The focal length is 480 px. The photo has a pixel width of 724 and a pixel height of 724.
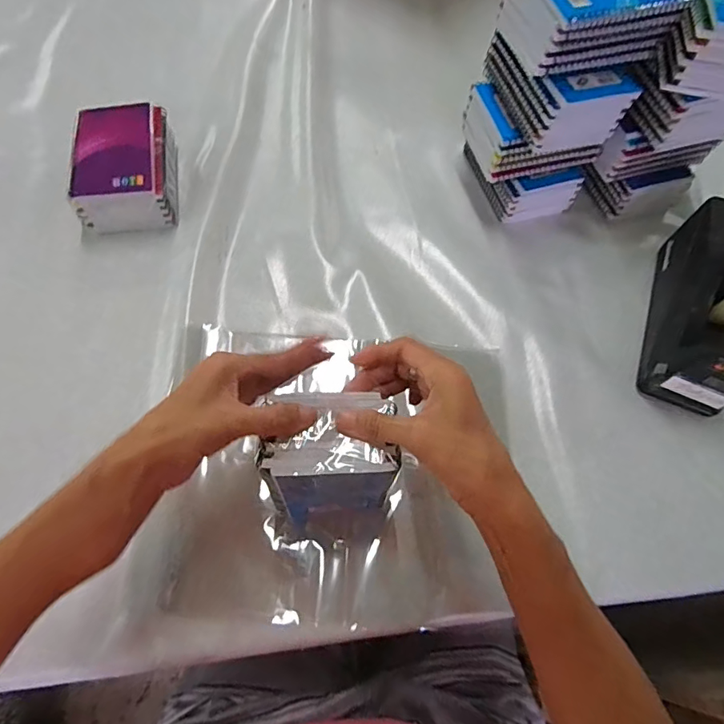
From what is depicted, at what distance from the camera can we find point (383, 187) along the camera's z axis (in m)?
0.587

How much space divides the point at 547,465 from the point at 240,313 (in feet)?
1.092

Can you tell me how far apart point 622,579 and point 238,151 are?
2.045 feet

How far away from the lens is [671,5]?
40.0cm

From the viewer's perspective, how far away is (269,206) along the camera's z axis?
55.5 cm

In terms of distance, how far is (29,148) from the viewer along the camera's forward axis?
586 millimetres

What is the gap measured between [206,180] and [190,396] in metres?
0.375

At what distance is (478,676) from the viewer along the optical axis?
50.3cm

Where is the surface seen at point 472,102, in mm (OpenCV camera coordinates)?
(122, -287, 525)

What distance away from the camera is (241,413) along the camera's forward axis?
30.4 cm

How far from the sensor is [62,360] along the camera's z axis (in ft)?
1.555

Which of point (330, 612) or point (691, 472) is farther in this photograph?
point (691, 472)

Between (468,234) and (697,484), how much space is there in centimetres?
34.4

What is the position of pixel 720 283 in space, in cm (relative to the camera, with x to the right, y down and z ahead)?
(33.8, -7.5, 45.2)

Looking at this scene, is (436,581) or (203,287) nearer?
(436,581)

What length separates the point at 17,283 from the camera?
50.8 centimetres

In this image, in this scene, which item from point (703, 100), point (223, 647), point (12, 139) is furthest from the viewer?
point (12, 139)

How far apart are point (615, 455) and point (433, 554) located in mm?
202

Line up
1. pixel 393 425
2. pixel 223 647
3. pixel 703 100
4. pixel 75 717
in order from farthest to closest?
pixel 75 717 → pixel 703 100 → pixel 223 647 → pixel 393 425

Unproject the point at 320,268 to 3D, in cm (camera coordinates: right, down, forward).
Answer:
(-4.6, -10.4, 53.5)

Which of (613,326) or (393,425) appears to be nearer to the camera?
(393,425)

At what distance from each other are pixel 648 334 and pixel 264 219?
439 mm

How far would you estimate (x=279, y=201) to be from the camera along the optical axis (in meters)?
0.560
